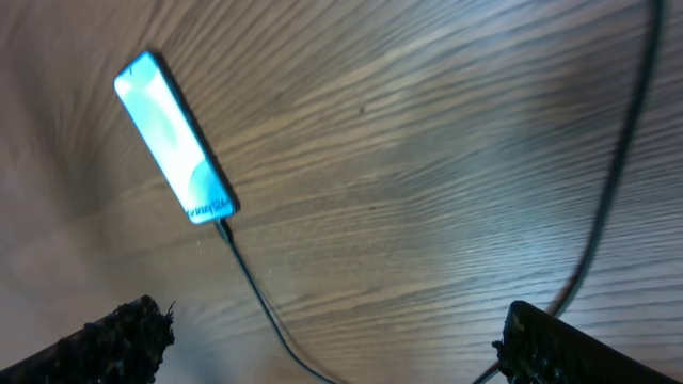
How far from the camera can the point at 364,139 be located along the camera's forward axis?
0.781 ft

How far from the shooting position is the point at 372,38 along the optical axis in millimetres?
208

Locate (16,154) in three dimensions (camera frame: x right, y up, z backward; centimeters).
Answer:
(-47.0, 5.3, -50.1)

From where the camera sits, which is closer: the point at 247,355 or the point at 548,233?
the point at 548,233

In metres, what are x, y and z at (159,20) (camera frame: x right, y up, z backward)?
(-0.144, 0.136, -0.276)

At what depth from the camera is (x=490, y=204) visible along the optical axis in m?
0.217

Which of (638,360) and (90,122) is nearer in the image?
(638,360)

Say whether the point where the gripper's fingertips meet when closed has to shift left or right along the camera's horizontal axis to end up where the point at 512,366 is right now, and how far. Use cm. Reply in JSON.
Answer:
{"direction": "right", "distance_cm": 4.7}

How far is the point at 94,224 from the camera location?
480 millimetres

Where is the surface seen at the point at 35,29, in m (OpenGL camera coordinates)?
(-0.312, 0.166, -0.355)

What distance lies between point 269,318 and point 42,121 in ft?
1.227

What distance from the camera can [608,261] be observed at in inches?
7.85

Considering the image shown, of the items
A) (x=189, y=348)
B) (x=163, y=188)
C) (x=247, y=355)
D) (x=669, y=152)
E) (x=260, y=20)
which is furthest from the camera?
(x=189, y=348)

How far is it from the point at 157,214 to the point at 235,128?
18.1 centimetres

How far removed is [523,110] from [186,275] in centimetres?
40.2

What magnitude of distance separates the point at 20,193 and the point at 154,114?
16.82 inches

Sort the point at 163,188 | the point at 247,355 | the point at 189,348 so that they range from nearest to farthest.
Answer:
the point at 163,188 < the point at 247,355 < the point at 189,348

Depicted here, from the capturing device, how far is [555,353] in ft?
0.244

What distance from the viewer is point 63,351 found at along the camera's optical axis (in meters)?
0.062

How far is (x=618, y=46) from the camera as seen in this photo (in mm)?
159

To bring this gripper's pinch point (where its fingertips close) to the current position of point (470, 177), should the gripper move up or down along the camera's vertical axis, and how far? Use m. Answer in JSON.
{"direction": "up", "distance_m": 0.043}

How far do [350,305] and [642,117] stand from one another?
0.245 meters

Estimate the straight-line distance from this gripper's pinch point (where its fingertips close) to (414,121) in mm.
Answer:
153

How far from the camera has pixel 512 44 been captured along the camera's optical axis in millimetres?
177

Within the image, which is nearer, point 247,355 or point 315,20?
point 315,20

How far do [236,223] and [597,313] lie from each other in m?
0.292

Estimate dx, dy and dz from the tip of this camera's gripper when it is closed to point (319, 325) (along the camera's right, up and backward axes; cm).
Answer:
(-1.9, -10.1, -25.1)
